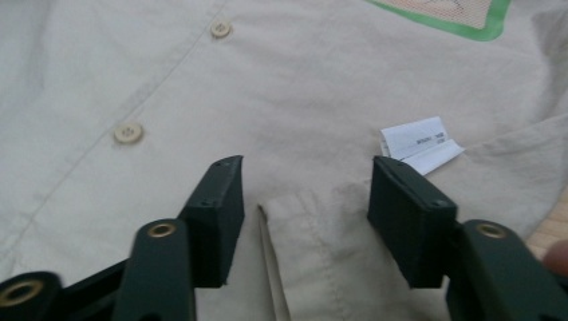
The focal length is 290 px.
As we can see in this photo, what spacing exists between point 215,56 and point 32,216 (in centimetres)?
11.0

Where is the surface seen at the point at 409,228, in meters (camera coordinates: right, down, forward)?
(0.032, 0.017, 0.074)

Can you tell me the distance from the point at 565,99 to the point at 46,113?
0.259 meters

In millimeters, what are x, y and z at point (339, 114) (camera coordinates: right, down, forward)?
(27, -22, 142)

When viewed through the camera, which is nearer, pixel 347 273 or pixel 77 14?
pixel 347 273

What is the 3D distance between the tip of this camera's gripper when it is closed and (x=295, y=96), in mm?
51

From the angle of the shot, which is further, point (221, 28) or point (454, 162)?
point (221, 28)

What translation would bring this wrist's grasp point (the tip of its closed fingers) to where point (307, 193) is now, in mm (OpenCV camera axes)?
(0, 5, -7)

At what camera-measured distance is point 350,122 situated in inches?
5.51

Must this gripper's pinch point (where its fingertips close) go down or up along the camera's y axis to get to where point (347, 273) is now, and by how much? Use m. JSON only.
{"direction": "down", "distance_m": 0.029}

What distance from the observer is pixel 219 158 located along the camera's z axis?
0.131 metres

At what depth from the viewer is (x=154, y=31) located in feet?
0.551

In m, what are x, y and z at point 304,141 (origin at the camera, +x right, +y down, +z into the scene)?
(0.010, -0.009, 0.135)

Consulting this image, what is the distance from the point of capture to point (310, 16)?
0.574 ft

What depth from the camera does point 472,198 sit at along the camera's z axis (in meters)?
0.103

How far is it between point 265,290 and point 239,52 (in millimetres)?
123

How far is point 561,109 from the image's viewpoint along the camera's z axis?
0.143m

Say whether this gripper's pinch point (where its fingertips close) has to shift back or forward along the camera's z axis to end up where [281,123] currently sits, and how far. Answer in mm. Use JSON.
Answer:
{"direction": "forward", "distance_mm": 27}

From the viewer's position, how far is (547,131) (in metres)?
0.111

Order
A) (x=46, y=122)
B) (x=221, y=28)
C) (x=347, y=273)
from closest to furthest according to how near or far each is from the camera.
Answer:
(x=347, y=273)
(x=46, y=122)
(x=221, y=28)

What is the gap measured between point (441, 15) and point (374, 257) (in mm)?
162

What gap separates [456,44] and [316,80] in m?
0.087

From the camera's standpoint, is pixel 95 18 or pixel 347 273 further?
pixel 95 18

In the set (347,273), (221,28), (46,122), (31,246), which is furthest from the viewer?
(221,28)

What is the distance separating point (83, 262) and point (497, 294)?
130 mm

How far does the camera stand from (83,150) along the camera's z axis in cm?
13.2

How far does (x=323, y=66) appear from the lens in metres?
0.156
